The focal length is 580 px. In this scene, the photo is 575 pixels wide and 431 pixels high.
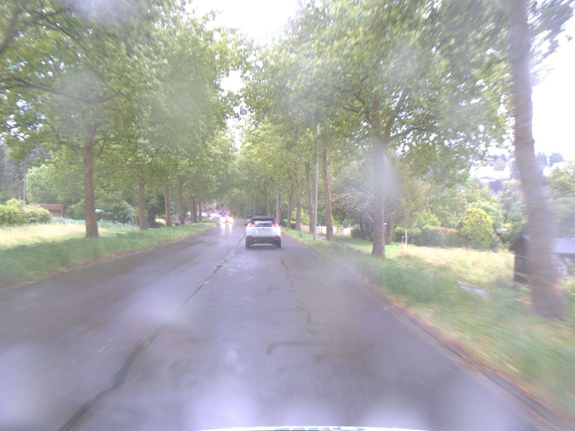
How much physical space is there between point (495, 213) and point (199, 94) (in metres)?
47.3

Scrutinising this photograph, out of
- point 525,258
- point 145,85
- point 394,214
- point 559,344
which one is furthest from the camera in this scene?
point 394,214

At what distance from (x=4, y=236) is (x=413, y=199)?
40.8 metres

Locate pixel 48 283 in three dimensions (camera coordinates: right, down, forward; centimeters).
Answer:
(-566, 154, 1379)

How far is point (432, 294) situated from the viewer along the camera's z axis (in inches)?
392

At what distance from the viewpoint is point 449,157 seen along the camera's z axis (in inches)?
875

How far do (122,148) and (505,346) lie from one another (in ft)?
116

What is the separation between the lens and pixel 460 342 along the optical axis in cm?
722

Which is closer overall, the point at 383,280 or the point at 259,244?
the point at 383,280

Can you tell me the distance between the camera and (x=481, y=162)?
27208mm

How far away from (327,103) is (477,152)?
7.12 m

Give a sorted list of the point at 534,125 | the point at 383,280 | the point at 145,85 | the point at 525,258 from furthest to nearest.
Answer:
the point at 525,258, the point at 145,85, the point at 383,280, the point at 534,125

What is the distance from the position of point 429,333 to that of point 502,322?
3.24 feet

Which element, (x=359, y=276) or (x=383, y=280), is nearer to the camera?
(x=383, y=280)

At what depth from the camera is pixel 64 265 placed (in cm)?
1569

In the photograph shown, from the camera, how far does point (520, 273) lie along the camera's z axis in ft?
82.6

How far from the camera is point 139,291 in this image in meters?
12.1

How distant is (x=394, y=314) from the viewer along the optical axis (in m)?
9.76

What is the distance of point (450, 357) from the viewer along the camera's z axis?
737cm

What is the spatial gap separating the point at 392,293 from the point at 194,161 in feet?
129

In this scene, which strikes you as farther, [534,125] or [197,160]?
[197,160]

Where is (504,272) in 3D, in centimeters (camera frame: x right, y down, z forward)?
(985, 248, 2632)

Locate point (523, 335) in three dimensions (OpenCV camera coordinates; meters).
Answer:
(2.96, 1.44, 7.29)
